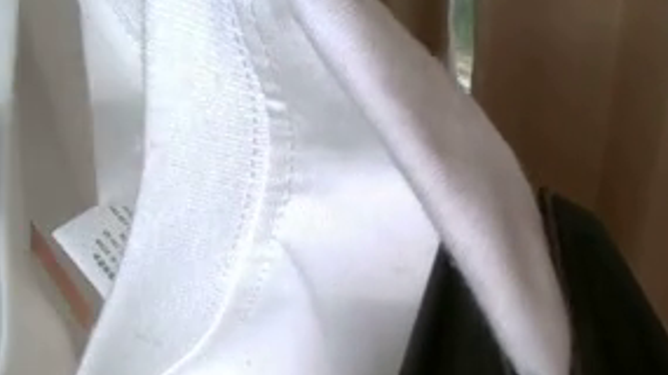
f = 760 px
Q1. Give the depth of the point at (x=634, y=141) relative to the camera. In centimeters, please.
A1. 55.5 cm.

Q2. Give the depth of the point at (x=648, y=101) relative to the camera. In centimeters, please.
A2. 52.8 cm.

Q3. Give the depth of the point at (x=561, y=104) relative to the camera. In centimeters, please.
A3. 58.1 cm.

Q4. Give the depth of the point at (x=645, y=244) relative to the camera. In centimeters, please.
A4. 60.7 cm.

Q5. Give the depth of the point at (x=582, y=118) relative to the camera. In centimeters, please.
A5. 57.5 cm.

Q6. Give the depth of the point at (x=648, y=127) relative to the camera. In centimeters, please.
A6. 54.0 cm.

